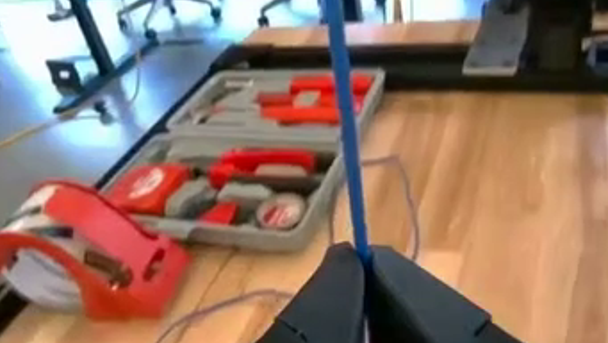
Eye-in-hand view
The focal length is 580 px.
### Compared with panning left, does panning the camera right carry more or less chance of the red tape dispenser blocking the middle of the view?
Less

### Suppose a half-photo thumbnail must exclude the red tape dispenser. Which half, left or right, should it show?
Right

